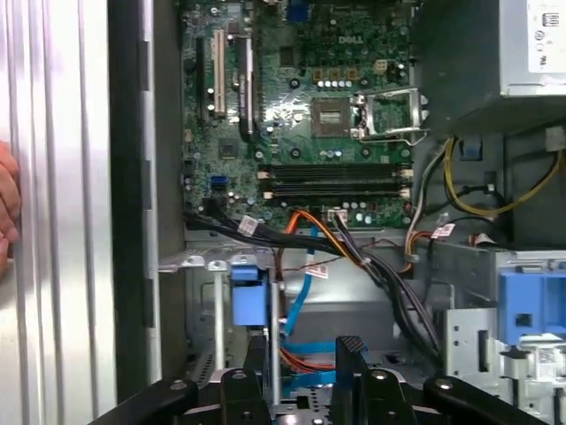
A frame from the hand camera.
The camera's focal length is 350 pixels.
How far does the spot at pixel <263, 312> lie from the point of view of this shot? -> 23.9 cm
How far does the carrier at <248, 297> lie from the point of view of this shot? -> 23.8 cm
How far does the spot at pixel <282, 316> lie from the point of view of this shot? -> 32.6 cm
How far does the spot at pixel <305, 99> lie from the point of view of this shot? -> 37.7 cm
How far does the spot at pixel <182, 318> lie from the point of view of this shot? -> 37.2 cm
How far does the spot at pixel <546, 220> lie from the point of view of this shot? -> 32.6 cm
Of the two, the spot at pixel <58, 84> and the spot at pixel <365, 258>, which one is farther back? -> the spot at pixel <58, 84>
Find the real distance, not the image one, between the carrier at <248, 297> and the spot at pixel <58, 84>. -> 34.5 cm
